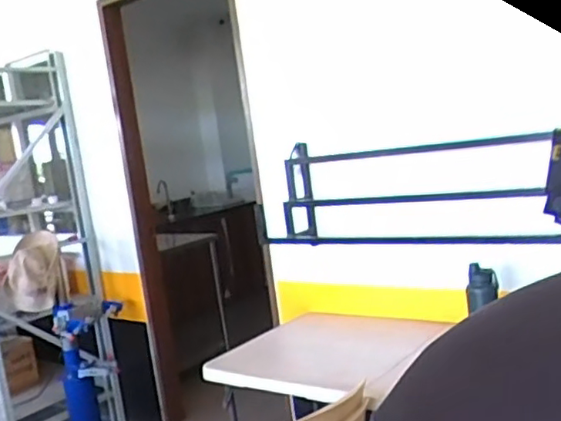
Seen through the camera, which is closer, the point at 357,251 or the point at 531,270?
the point at 531,270

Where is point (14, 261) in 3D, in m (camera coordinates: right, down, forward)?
(-1.122, 0.216, 2.619)

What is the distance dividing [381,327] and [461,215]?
503 millimetres

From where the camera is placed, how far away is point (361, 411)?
1.36 meters

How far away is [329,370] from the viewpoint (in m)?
1.64

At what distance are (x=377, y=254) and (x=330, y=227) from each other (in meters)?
0.18

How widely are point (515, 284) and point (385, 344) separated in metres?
0.42

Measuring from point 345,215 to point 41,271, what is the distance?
1355 millimetres

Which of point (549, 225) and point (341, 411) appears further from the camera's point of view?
point (549, 225)

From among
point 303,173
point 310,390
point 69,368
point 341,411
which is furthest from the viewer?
point 69,368

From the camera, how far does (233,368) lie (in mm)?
1800

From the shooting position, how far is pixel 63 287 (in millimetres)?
2799

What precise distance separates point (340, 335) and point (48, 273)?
1.34 meters

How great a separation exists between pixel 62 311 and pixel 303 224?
47.27 inches

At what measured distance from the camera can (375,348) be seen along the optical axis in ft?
5.73

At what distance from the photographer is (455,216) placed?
1708mm

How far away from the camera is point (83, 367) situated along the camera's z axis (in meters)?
2.75

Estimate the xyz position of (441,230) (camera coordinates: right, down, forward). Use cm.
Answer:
(46.8, 5.7, 174.4)

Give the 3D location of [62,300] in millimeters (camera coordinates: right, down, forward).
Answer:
(-983, 405, 2788)

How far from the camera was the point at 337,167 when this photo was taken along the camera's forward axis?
194.8 cm

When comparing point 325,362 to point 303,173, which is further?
point 303,173

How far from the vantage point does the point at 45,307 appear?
2634 mm

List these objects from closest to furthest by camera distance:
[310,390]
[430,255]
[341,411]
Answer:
[341,411], [310,390], [430,255]
